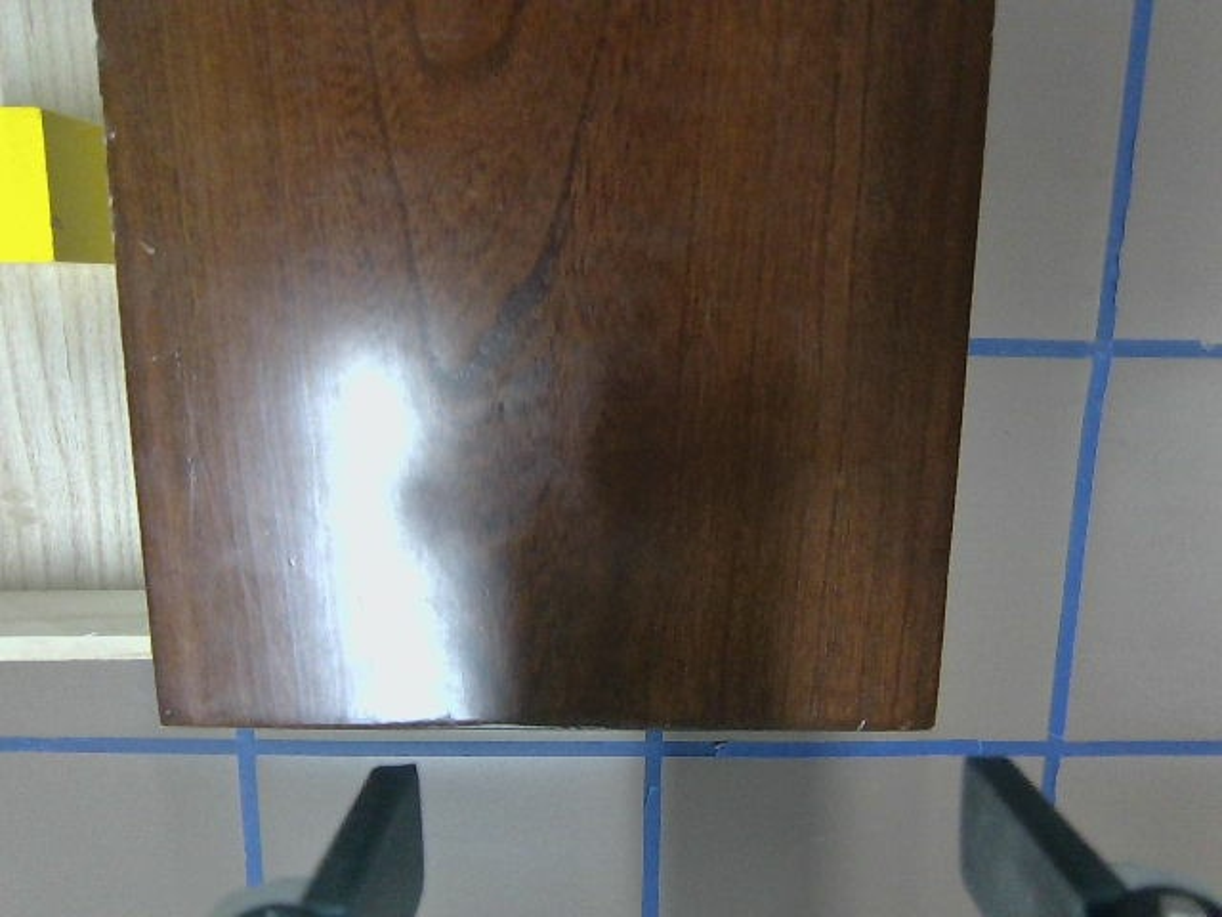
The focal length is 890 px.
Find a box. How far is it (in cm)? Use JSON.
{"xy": [552, 362], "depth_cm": 27.1}
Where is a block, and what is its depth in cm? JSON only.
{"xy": [48, 182], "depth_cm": 29.5}
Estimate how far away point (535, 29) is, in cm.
25.2
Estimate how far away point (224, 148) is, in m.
0.257
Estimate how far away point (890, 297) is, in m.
0.268
